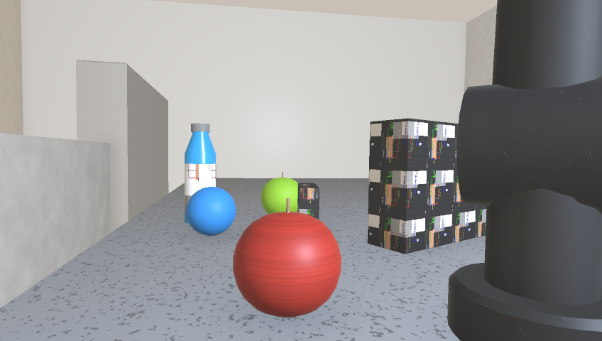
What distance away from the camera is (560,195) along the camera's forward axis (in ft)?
0.629

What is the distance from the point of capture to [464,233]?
19.24 inches

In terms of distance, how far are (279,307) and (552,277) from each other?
0.155 m

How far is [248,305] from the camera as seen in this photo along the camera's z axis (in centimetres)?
27.0

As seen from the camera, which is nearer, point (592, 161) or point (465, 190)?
point (592, 161)

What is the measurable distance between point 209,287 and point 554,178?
257 millimetres

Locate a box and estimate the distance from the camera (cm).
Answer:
(417, 187), 42.5 cm

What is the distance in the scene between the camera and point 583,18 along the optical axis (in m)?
0.197

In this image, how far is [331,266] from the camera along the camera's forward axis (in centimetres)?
23.6

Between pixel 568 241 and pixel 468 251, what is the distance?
254 mm

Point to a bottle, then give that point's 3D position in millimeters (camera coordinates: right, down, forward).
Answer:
(199,162), at (-161, -13, 575)

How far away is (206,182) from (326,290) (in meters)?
0.388

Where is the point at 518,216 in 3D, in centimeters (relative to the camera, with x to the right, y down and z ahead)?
(12.1, 2.6, 20.3)

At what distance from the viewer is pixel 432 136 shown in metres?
0.438

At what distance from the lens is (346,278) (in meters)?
0.332

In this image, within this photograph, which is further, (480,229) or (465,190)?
(480,229)

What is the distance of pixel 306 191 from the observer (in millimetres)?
507

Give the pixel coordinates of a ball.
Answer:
(211, 211)

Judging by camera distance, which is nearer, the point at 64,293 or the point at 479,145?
the point at 479,145

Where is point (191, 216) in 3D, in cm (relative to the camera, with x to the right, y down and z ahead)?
(-14.3, 6.0, 47.3)
